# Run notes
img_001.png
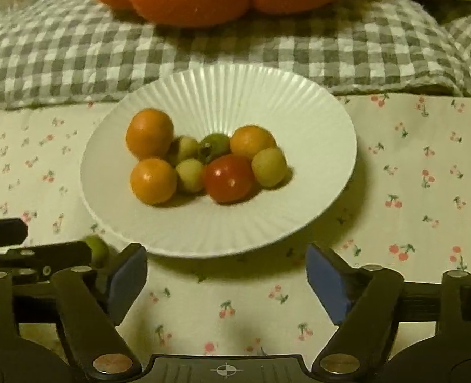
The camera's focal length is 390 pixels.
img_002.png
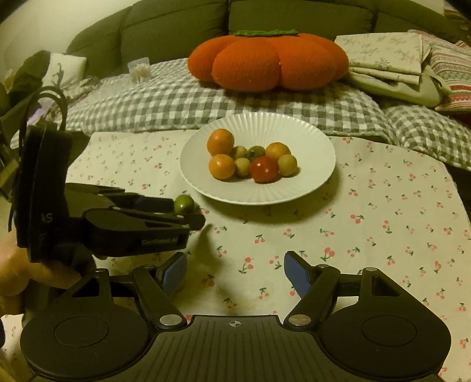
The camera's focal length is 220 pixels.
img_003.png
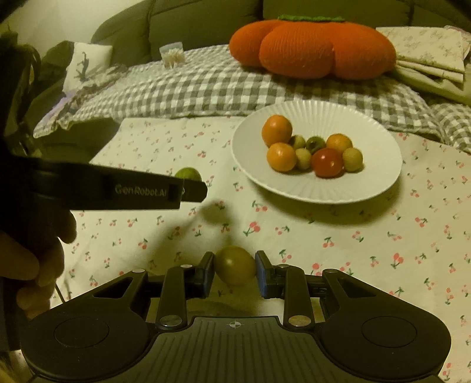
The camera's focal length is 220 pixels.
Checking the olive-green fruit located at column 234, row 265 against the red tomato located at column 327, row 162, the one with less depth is the olive-green fruit.
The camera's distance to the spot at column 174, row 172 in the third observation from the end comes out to 27 cm.
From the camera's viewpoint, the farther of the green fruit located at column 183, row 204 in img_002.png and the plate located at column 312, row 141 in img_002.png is the plate.
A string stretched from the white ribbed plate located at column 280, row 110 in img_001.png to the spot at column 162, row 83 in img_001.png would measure 11 cm.
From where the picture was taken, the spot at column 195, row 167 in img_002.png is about 28 cm away.
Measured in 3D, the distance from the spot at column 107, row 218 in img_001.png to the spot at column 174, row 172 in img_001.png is 6 cm.
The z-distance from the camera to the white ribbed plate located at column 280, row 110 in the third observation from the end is 33 cm.
